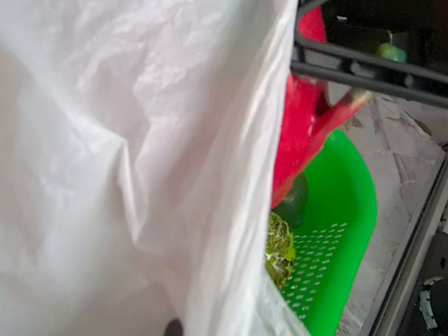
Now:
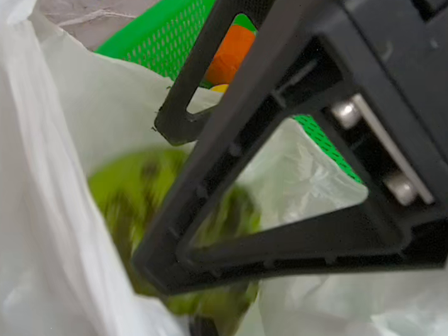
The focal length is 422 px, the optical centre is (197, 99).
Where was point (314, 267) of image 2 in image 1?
moved
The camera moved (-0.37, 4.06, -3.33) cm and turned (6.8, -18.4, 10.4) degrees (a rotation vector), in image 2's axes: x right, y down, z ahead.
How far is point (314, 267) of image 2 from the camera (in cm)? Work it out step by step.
Match in image 1: it moved, so can't triangulate
Estimated depth ≈ 10.8 cm
